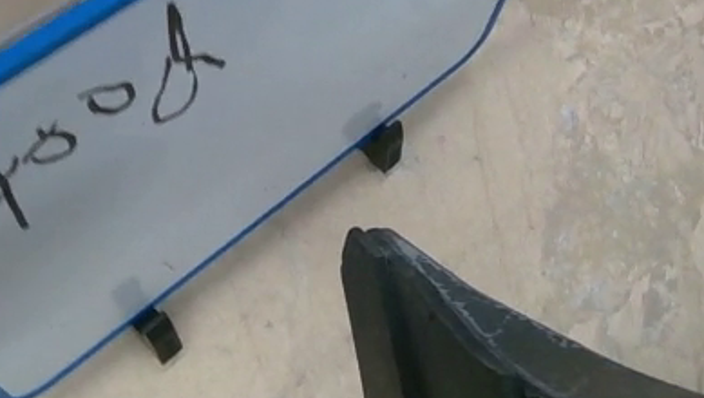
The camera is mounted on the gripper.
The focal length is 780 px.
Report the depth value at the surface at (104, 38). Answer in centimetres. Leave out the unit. 17.7
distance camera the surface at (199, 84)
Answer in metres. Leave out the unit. 0.231
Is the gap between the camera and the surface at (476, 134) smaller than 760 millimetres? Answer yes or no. Yes
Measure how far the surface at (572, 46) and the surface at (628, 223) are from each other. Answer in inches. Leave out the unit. 4.2
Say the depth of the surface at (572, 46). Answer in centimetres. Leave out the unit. 48.3
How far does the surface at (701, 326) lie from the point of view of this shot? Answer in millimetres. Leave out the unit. 478
